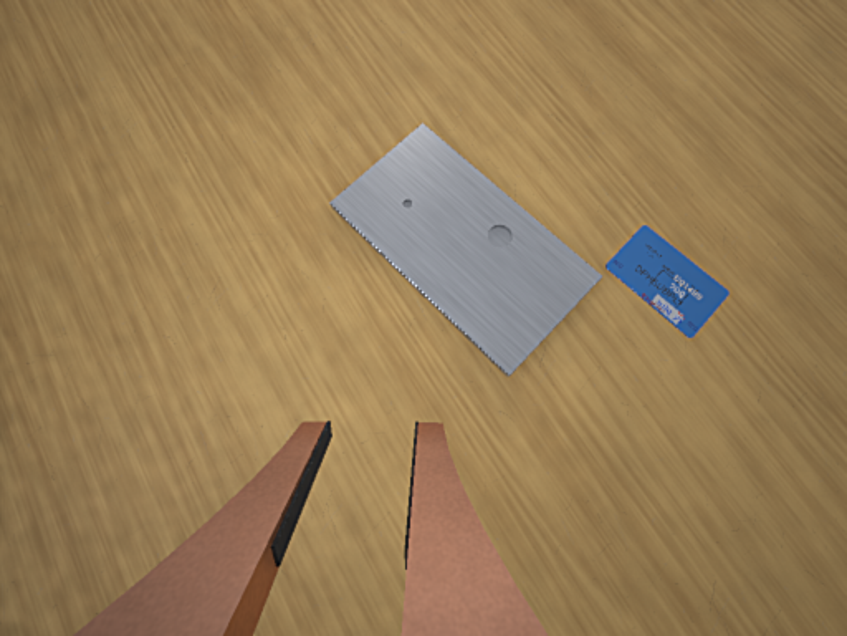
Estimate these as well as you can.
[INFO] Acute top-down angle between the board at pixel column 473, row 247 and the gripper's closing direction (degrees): 45
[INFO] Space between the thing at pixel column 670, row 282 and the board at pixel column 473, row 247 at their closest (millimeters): 12
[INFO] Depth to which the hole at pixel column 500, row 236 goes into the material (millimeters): 4
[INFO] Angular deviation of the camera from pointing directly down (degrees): 13
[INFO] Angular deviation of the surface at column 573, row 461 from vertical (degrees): 90
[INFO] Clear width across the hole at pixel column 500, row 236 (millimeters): 20
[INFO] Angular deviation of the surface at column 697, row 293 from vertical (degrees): 90
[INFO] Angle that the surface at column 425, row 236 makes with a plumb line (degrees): 90
